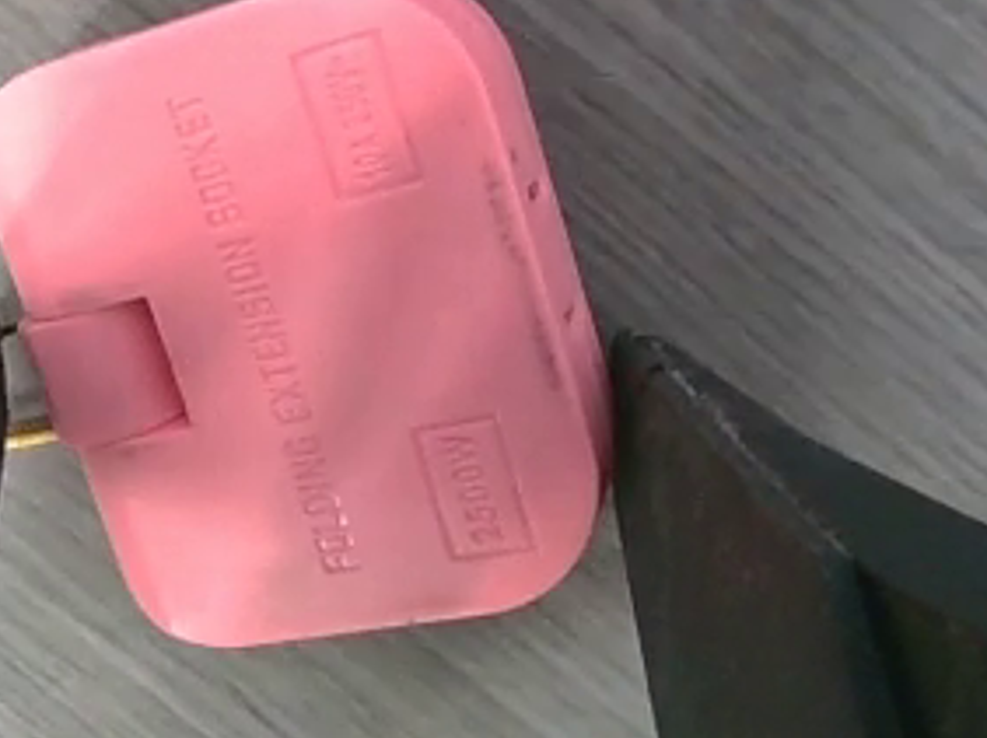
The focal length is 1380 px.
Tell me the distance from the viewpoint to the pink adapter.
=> 13.0 cm
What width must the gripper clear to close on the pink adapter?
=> 5.4 cm
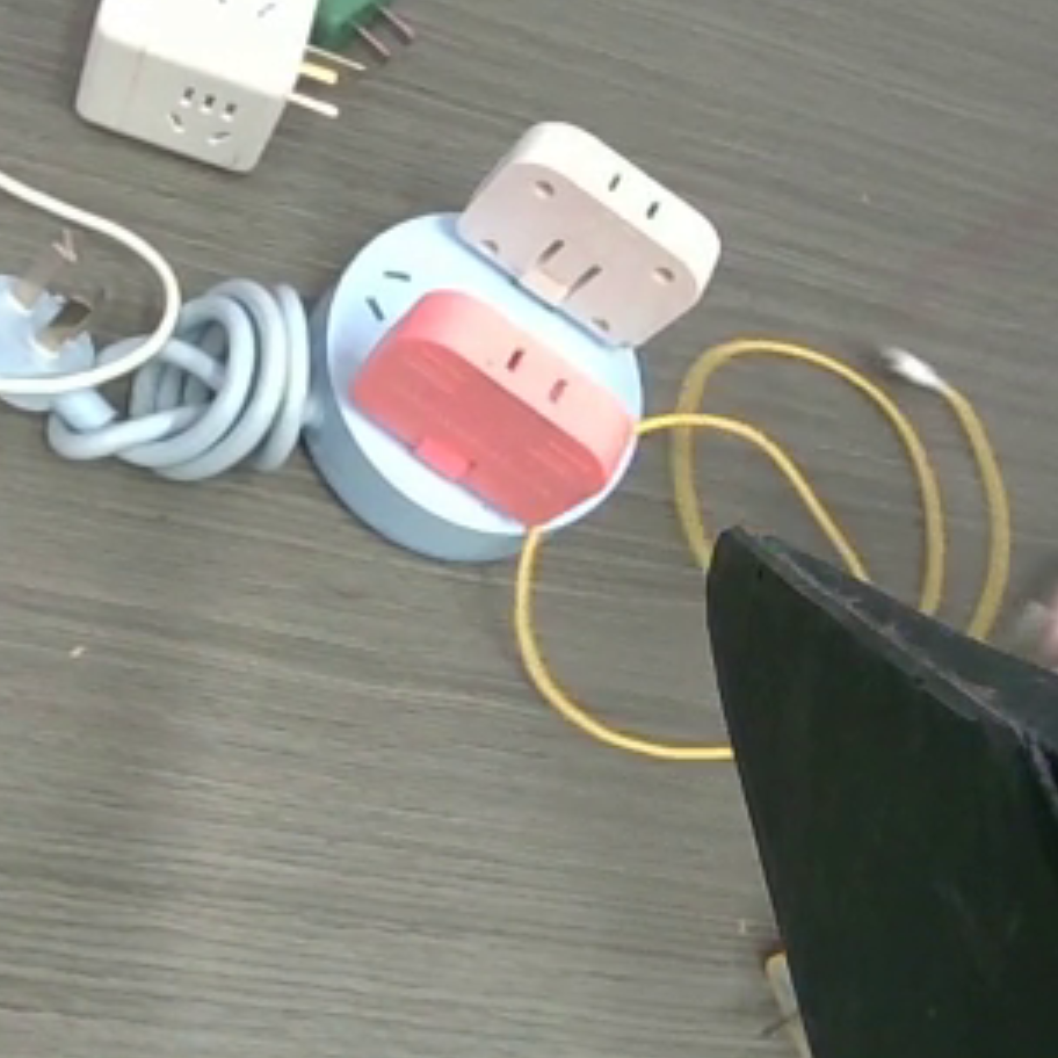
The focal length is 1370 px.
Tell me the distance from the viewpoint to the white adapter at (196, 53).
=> 37.3 cm
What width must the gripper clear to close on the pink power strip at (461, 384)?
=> 6.5 cm
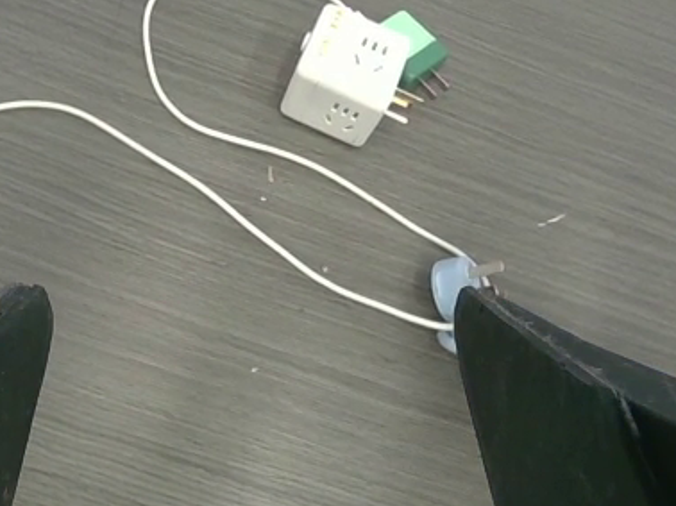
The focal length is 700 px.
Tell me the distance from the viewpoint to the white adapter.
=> 39.5 cm
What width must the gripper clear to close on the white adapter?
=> 5.8 cm
